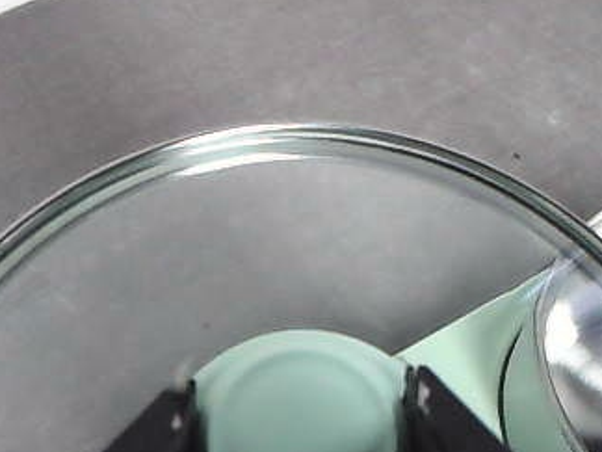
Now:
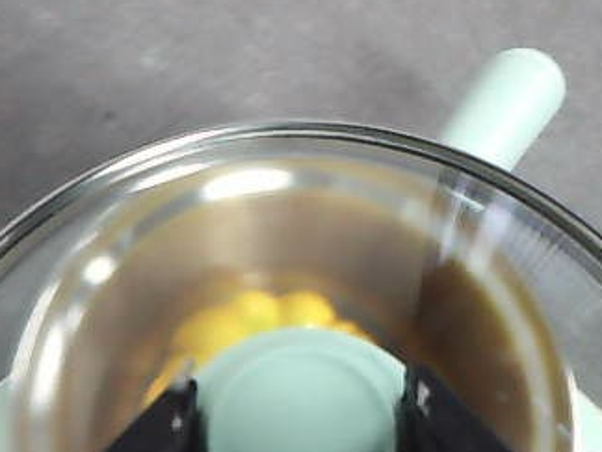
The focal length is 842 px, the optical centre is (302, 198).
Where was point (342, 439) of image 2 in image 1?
moved
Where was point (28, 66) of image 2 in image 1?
[458, 106]
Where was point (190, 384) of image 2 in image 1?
on the gripper
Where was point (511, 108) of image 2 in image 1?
out of view
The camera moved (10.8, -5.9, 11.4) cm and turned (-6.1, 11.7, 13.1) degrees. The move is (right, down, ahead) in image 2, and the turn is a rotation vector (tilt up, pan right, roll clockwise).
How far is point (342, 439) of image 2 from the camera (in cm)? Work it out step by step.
Match in image 1: it moved, so can't triangulate
Depth ~ 10.9 cm
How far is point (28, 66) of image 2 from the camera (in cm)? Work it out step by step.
Match in image 1: (458, 106)
Lens distortion: small
With the camera's turn undone = (458, 106) rotated by (6.1, -11.7, -13.1) degrees = (252, 3)
Shift in x = 252 - 28 = 224 px
Pixels from centre = 252 - 302 = -50 px
Depth = (focal length * move right - pixels from centre * move ahead) / shift = (842 * 10.8 - (-50) * 11.4) / 224 = (9093.6 - (-570)) / 224 = 9663.6 / 224 = 43.1 cm
